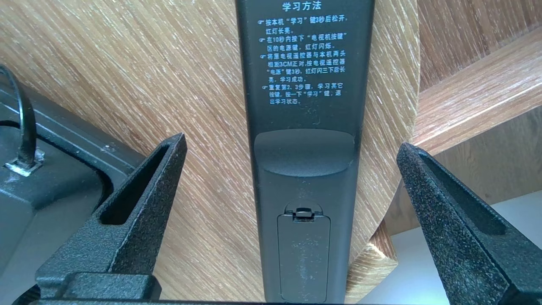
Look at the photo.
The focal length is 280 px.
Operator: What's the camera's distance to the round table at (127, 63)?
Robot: 133 mm.
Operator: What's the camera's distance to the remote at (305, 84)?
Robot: 105 mm.
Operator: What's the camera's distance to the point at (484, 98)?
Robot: 164 mm.
